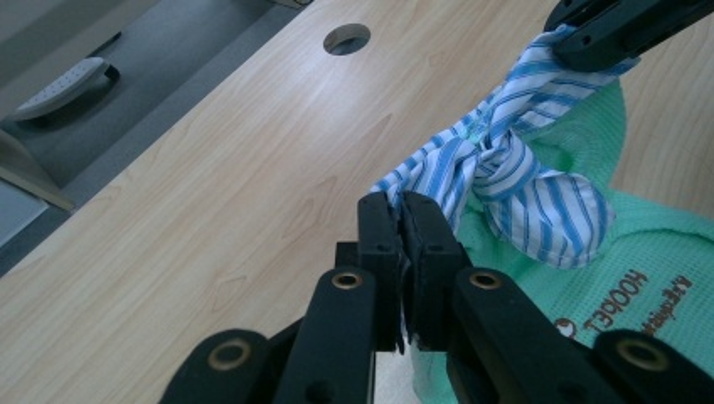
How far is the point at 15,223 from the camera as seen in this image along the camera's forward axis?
101.5cm

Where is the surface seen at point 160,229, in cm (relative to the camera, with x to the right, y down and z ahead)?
(-15.9, 2.2, 29.5)

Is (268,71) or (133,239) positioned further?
(268,71)

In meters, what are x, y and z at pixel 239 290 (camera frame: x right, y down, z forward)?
(-0.081, 0.061, 0.252)

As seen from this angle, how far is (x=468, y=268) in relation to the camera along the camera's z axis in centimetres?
7.4

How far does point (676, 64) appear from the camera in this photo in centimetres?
26.6

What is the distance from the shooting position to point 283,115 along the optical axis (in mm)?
330

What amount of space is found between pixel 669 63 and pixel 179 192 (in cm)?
39.6

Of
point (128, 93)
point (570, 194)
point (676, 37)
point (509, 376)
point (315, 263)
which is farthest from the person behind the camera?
point (128, 93)

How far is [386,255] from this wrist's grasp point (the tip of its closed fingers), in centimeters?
3.8

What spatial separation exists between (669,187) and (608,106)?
11.5 cm

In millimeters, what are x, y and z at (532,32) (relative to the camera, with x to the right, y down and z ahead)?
(151, -146, 312)

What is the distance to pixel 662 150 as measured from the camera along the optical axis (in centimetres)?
23.5

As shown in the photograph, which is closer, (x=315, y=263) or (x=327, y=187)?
(x=315, y=263)

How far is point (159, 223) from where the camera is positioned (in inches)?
11.76

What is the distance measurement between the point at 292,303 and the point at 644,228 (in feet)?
0.705

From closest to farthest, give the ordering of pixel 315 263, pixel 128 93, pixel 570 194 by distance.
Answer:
pixel 570 194 → pixel 315 263 → pixel 128 93

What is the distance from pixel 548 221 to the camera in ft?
0.403

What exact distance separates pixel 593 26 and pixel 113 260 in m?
0.339

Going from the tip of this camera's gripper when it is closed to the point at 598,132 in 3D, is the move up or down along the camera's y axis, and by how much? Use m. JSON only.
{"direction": "up", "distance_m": 0.038}

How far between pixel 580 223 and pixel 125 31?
1.940 metres

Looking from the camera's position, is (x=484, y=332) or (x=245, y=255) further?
(x=245, y=255)

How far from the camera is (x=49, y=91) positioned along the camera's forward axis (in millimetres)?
1279

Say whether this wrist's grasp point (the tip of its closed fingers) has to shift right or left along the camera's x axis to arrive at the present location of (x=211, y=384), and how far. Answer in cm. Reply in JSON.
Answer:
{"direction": "left", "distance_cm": 3.0}

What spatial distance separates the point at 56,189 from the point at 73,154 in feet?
0.543

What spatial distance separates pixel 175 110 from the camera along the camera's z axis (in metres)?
1.210

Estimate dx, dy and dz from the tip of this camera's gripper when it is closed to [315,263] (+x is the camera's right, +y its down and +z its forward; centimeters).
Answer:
(-3.8, 3.4, 13.6)
